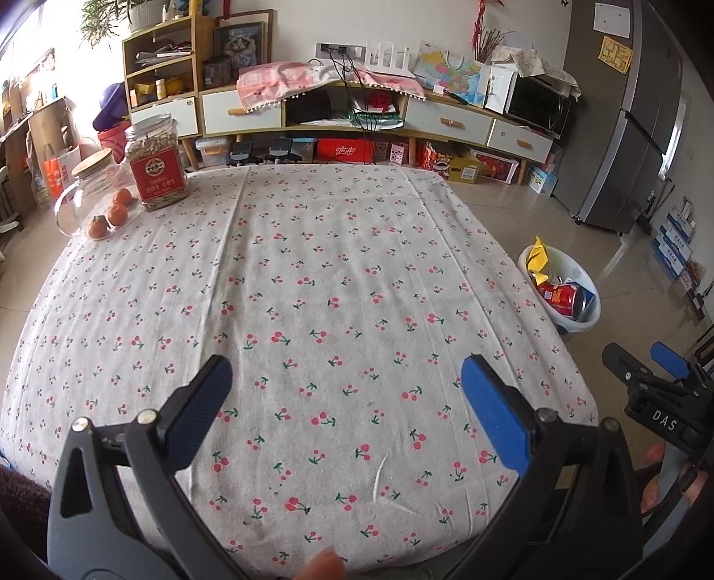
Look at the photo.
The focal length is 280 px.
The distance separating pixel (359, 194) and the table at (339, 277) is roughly 19 cm.
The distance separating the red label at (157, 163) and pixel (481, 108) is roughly 146 cm.
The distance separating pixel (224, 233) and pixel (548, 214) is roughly 161 cm.
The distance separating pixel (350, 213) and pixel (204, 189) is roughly 26 cm.
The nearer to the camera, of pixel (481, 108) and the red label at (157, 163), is the red label at (157, 163).
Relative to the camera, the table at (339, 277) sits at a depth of 31 cm.
